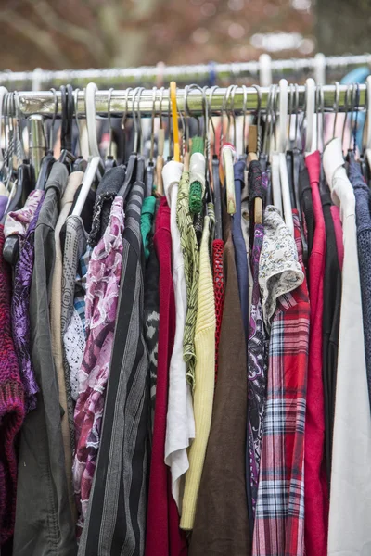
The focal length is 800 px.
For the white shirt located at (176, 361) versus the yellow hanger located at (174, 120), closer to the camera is the white shirt.
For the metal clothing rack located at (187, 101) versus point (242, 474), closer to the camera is point (242, 474).
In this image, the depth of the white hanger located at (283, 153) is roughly 1.48 m.
